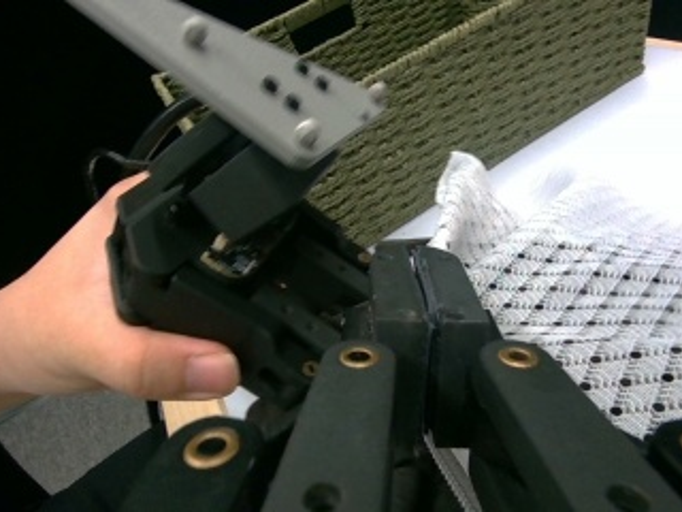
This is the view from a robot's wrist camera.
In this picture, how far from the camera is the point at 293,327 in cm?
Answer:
14.5 cm
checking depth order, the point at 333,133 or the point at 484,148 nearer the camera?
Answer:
the point at 333,133
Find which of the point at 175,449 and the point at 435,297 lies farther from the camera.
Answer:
the point at 435,297
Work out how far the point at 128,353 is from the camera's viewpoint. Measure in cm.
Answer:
13.8 cm
